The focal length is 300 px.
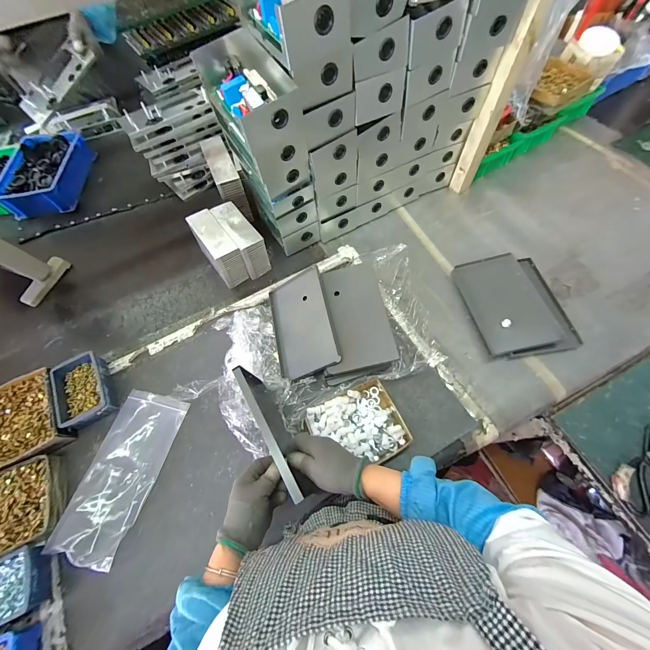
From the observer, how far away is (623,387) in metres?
0.615

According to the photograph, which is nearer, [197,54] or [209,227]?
[197,54]

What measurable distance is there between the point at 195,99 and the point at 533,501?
1526mm

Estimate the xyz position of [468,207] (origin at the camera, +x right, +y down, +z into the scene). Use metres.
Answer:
(0.424, -0.349, 0.880)

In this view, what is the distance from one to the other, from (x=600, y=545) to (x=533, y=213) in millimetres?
956

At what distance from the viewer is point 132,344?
0.739m

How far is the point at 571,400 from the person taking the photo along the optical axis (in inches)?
24.19

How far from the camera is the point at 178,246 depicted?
2.877 feet

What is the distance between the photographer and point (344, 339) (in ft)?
2.078

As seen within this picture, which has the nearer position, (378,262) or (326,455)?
(326,455)

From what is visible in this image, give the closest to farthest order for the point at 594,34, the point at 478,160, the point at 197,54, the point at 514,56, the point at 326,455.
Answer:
the point at 326,455
the point at 197,54
the point at 514,56
the point at 478,160
the point at 594,34

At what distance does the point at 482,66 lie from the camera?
0.611 meters

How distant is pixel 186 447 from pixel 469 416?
574 mm

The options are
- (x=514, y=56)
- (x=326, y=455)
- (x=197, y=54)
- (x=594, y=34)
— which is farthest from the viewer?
(x=594, y=34)

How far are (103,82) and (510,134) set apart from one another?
1451mm

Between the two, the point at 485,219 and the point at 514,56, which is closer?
the point at 514,56

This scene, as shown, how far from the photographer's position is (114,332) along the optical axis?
2.516ft

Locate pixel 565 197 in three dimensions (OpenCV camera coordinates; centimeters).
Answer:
(70.8, -37.6, 87.6)

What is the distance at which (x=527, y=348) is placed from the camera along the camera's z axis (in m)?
0.635

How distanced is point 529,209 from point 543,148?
0.955ft

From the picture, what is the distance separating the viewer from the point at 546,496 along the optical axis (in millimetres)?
882

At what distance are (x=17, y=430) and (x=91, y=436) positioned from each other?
0.168 metres

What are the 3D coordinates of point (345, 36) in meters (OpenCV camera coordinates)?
(0.031, -0.445, 0.459)
